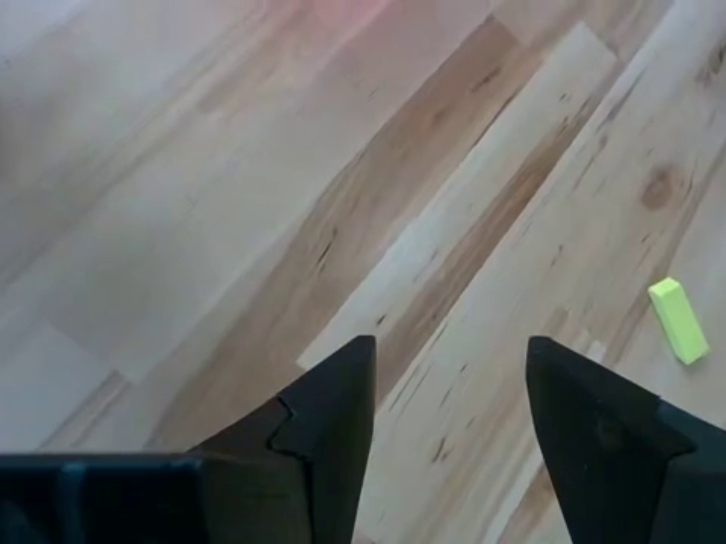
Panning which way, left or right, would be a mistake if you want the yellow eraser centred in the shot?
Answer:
left
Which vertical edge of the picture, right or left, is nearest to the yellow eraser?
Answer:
right
